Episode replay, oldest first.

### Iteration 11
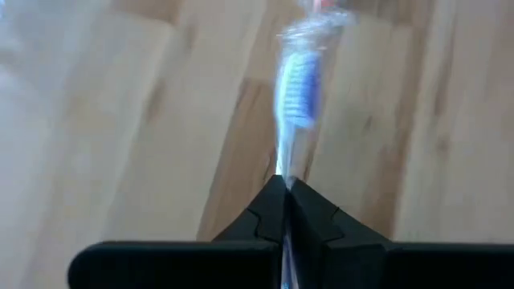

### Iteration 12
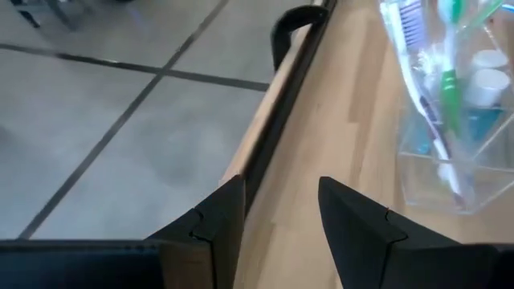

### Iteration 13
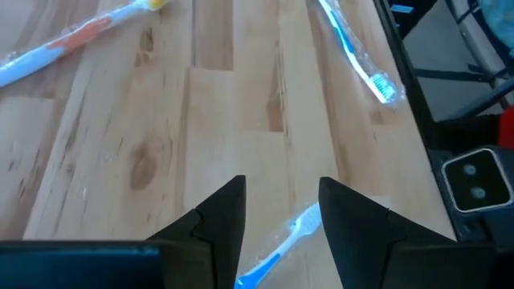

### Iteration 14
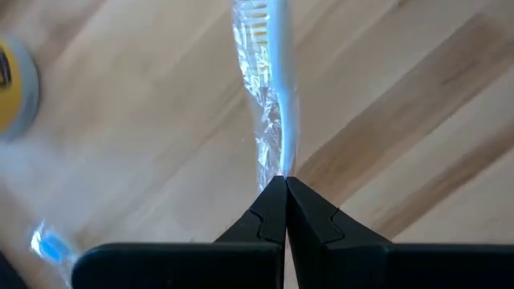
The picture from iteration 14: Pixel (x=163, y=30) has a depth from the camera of 0.225 meters.
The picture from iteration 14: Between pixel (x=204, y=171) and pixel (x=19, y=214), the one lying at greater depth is pixel (x=19, y=214).
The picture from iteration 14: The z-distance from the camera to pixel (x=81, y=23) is 0.239 meters.
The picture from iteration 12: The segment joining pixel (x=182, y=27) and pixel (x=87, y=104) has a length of 1.044 meters.
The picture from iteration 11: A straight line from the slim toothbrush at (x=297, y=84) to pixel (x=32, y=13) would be 0.149 meters long.
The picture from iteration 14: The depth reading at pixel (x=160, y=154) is 0.230 meters.
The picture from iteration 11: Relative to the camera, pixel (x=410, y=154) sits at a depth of 0.125 meters.
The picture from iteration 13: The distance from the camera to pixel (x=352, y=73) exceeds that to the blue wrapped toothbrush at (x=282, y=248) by 0.102 meters.
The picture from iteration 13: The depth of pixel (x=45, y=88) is 0.207 meters.
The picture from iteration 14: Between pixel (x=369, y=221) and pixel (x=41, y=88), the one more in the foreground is pixel (x=369, y=221).
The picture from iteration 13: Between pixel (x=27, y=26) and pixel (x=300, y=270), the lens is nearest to pixel (x=300, y=270).
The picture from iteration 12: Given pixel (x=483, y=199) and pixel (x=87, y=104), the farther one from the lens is pixel (x=87, y=104).
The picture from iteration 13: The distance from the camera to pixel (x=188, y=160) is 0.202 meters.
